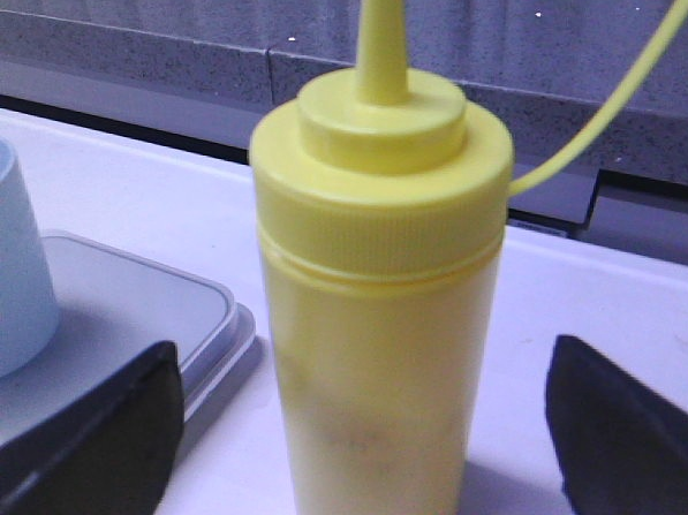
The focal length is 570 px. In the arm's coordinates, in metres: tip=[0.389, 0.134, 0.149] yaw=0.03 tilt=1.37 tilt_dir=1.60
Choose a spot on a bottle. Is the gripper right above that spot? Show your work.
Bottle: at (383, 172)
Going straight down, the gripper lands: below the image
Gap right in the image ≈ 0.002 m
Gap up in the image ≈ 0.022 m
Image right, in the arm's axes = (cos(yaw), sin(yaw)) = (cos(0.03), sin(0.03)) = (1.000, 0.030)
Image up, in the arm's axes = (-sin(yaw), cos(yaw)) = (-0.030, 1.000)
Move = gap right × image right + gap up × image up = 0.002 × (1.000, 0.030) + 0.022 × (-0.030, 1.000) = (0.001, 0.022) m
New position = tip + move = (0.389, 0.134) + (0.001, 0.022) = (0.390, 0.156) m
Length of the move = √(0.001² + 0.022²) = 0.022 m
Lined up (within 0.02 m)? 0.022 ≥ 0.02, so no
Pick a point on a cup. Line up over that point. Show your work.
Cup: at (29, 310)
Going straight down, the gripper lands: below the image
Gap right in the image ≈ -0.139 m
Gap up in the image ≈ 0.096 m
Image right, in the arm's axes = (cos(yaw), sin(yaw)) = (cos(0.03), sin(0.03)) = (1.000, 0.030)
Image up, in the arm's axes = (-sin(yaw), cos(yaw)) = (-0.030, 1.000)
Move = gap right × image right + gap up × image up = -0.139 × (1.000, 0.030) + 0.096 × (-0.030, 1.000) = (-0.142, 0.092) m
New position = tip + move = (0.389, 0.134) + (-0.142, 0.092) = (0.247, 0.226) m
Length of the move = √((-0.142)² + 0.092²) = 0.169 m
Lined up already (within 0.02 m)? 0.169 ≥ 0.02, so no
